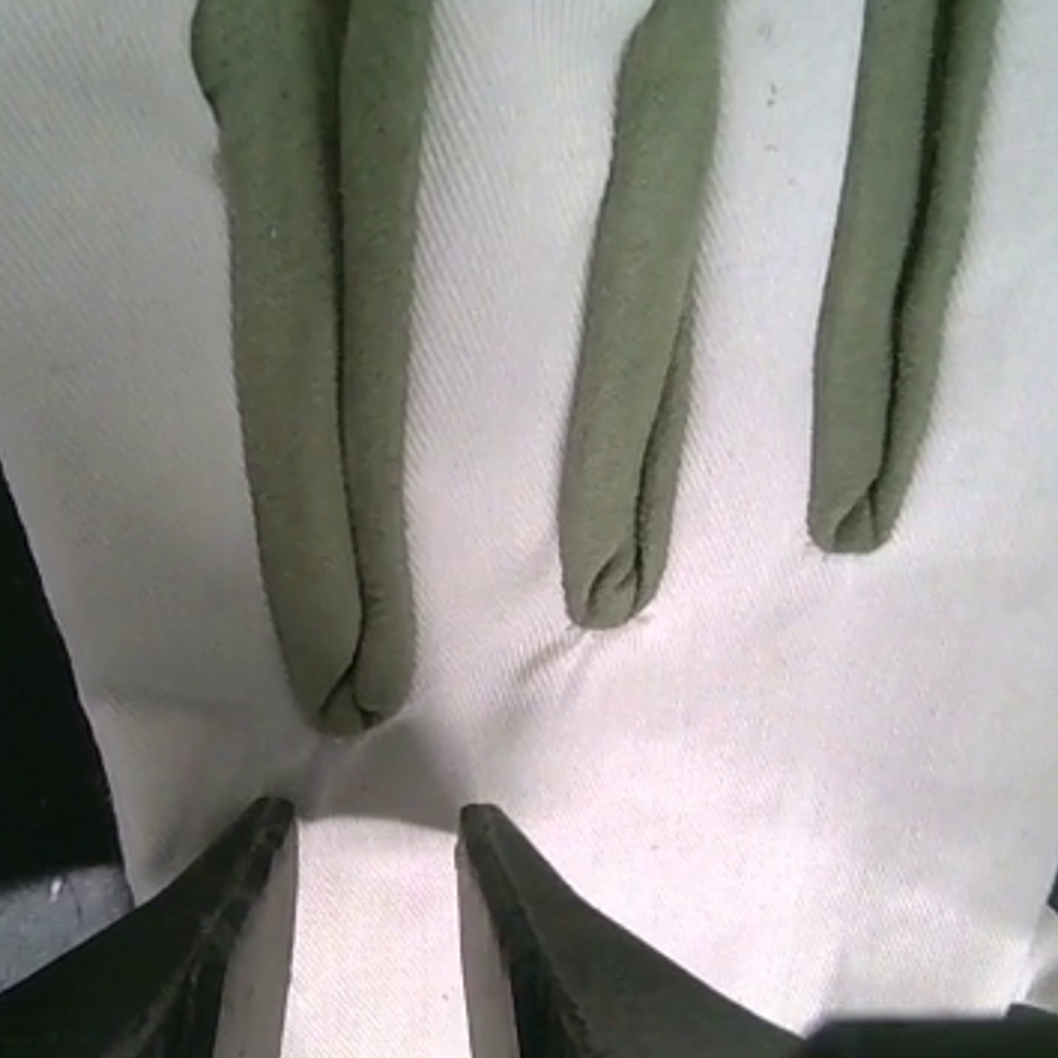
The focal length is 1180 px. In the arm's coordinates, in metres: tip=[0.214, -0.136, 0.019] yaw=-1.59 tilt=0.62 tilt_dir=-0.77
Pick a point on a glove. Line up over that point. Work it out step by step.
Glove: at (584, 393)
Spot straight below the gripper: (371, 826)
Offset right in the picture ≈ 0.023 m
Offset up in the picture ≈ 0.054 m
Picture right, in the arm's axes = (cos(yaw), sin(yaw)) = (cos(-1.59), sin(-1.59)) = (-0.019, -1.000)
Picture up, in the arm's axes = (-sin(yaw), cos(yaw)) = (1.000, -0.019)
Move = offset right × picture right + offset up × picture up = 0.023 × (-0.019, -1.000) + 0.054 × (1.000, -0.019) = (0.054, -0.024) m
New position = tip + move = (0.214, -0.136) + (0.054, -0.024) = (0.268, -0.160) m
Length of the move = √(0.054² + (-0.024)²) = 0.059 m
Lined up already (within 0.02 m)? 0.059 ≥ 0.02, so no
